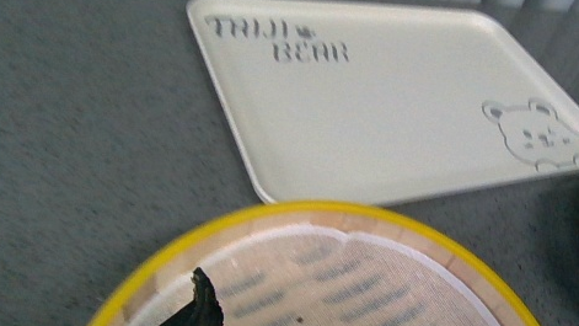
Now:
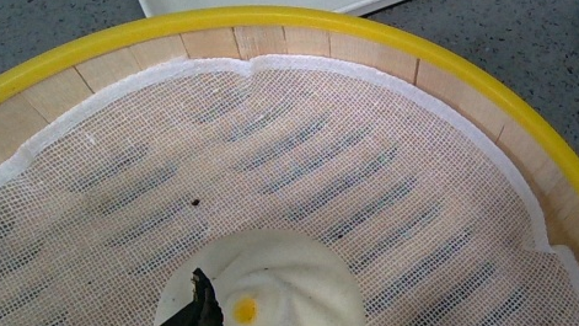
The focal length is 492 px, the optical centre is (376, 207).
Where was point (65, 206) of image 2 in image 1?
hidden
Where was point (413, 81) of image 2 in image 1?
[446, 267]
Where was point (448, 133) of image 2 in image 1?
[461, 301]
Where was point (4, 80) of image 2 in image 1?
[215, 222]
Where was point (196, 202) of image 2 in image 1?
[299, 319]
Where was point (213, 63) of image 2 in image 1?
[324, 230]
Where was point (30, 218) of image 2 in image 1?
hidden
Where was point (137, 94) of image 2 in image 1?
[273, 240]
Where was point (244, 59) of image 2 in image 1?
[344, 232]
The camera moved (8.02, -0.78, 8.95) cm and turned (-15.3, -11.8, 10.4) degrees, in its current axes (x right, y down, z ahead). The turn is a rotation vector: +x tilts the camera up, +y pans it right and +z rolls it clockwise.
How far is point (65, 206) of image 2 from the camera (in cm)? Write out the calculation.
Same point in image 1: hidden, so can't triangulate
Depth ~ 16.5 cm
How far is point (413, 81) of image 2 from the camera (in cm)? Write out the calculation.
Same point in image 1: (446, 267)
Lens distortion: small
Corrected for the turn = (446, 267) rotated by (15.3, 11.8, -10.4) degrees = (553, 110)
Parallax in x = 553 - 413 = 140 px
Pixels from centre = 553 - 376 = 177 px
Depth = (focal length * move right - pixels from centre * move ahead) / parallax = (492 * 8.02 - 177 * 8.95) / 140 = (3945.84 - 1584.15) / 140 = 2361.69 / 140 = 16.9 cm
